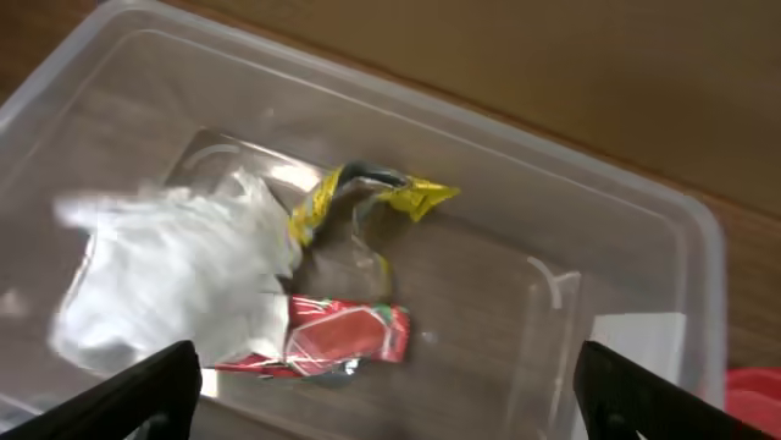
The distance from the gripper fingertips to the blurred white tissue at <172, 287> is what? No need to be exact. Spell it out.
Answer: Fifteen centimetres.
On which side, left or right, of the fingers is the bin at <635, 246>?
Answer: Right.
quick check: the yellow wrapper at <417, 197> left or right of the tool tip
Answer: Right.
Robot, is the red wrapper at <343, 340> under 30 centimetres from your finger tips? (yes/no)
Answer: Yes.
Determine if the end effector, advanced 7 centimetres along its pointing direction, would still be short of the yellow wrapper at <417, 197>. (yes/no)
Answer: Yes.
